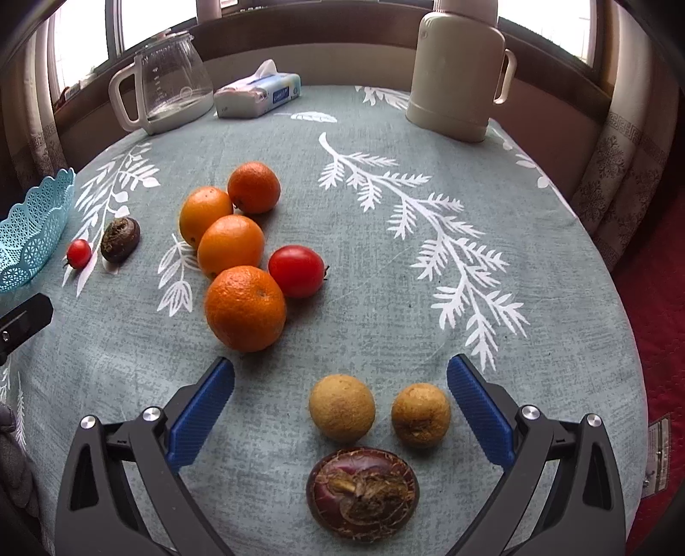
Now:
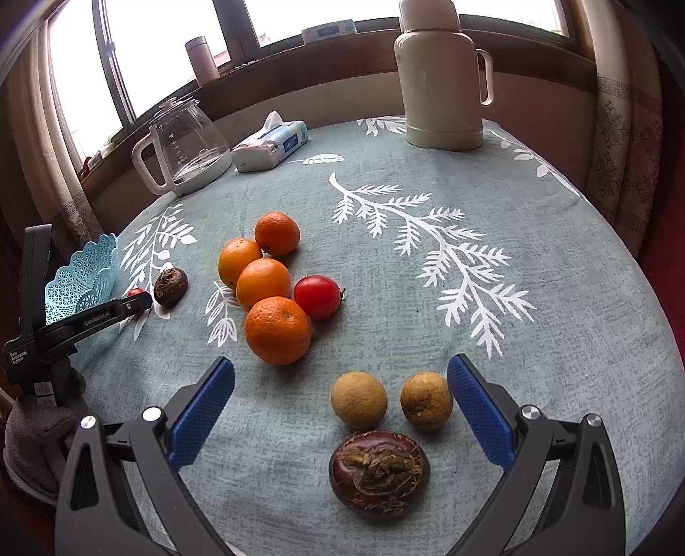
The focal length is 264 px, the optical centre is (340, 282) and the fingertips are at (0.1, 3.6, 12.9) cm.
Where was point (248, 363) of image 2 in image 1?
[204, 343]
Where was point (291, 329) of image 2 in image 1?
[266, 311]
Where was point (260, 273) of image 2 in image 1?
[231, 234]
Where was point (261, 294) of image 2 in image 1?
[230, 261]
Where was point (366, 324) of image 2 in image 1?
[350, 313]
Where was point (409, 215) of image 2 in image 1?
[405, 194]
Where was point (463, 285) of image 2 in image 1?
[460, 285]
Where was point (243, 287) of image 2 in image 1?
[208, 248]
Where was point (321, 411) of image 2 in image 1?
[292, 413]
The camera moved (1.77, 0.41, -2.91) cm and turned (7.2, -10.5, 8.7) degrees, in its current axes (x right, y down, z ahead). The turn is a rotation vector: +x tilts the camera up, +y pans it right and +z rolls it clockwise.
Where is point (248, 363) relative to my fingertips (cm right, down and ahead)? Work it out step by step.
In image 1: (204, 343)
Lens distortion: noticeable, but triangulation still works here
Without the rotation = (204, 343) rotated by (-7.2, 10.5, -8.7) degrees = (269, 389)
Disparity in y = 389 - 363 = 26 px
Pixels from centre = 389 - 282 = 107 px
Depth = (focal length * move down - pixels from centre * move ahead) / disparity = (264 * 0.41 - 107 * (-2.91)) / 26 = (108.24 - (-311.37)) / 26 = 419.61 / 26 = 16.1 cm
Right of the camera: about -6.0 cm
Down from the camera: about 5.4 cm
Offset = (right, down, depth) - fingertips = (-6.0, 5.4, 16.1) - (0.1, 3.6, 12.9) = (-6.1, 1.8, 3.2) cm
Between the fingers? no
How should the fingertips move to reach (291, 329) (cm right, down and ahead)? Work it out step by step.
In image 1: (266, 311)
Lens distortion: small
Without the rotation = (266, 311) rotated by (-7.2, 10.5, -8.7) degrees = (323, 351)
Disparity in x = 323 - 291 = 32 px
Pixels from centre = 323 - 340 = -17 px
Depth = (focal length * move right - pixels from centre * move ahead) / disparity = (264 * 1.77 - (-17) * (-2.91)) / 32 = (467.28 - 49.47) / 32 = 417.81 / 32 = 13.1 cm
Right of the camera = (x - centre x) * depth / focal length = (291 - 340) * 13.1 / 264 = -2.4 cm
Down from the camera = (y - centre y) * depth / focal length = (329 - 282) * 13.1 / 264 = 2.3 cm
Offset = (right, down, depth) - fingertips = (-2.4, 2.3, 13.1) - (0.1, 3.6, 12.9) = (-2.5, -1.3, 0.2) cm
Between the fingers? maybe
